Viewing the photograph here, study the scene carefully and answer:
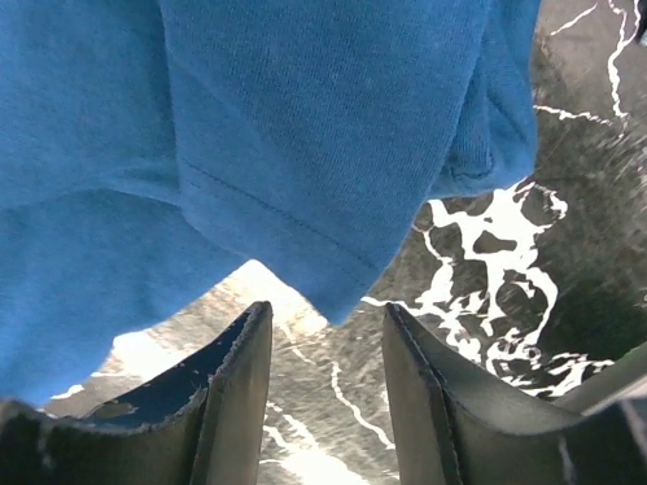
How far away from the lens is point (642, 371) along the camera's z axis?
23.4 centimetres

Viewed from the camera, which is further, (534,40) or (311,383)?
(311,383)

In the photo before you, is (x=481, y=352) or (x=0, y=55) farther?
(x=481, y=352)

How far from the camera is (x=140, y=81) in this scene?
13.1 cm

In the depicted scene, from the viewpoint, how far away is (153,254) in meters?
0.175

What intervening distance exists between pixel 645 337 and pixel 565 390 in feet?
0.135

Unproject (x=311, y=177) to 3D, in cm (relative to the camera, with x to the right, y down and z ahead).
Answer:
(-0.3, -1.8, 13.7)

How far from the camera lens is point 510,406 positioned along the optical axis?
2.90 inches

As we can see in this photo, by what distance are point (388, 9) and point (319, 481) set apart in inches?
8.47

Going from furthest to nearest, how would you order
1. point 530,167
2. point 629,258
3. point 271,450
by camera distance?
point 271,450 > point 629,258 > point 530,167

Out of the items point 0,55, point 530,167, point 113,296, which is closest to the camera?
point 0,55

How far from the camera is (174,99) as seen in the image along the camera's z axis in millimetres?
130

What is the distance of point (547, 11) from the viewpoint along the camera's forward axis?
158 mm

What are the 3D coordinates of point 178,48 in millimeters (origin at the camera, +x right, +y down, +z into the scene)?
(-31, -41, 109)

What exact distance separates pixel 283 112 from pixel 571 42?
0.105m

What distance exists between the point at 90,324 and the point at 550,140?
0.176m

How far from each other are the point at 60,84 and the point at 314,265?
0.082 meters

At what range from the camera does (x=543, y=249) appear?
19.5 centimetres

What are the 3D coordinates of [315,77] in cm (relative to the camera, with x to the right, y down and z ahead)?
(-0.2, -3.7, 11.3)

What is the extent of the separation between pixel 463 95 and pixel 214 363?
79mm

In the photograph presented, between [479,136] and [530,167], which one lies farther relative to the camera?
[530,167]

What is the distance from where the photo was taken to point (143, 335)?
20.1cm

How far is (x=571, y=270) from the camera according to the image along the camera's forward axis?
0.200m
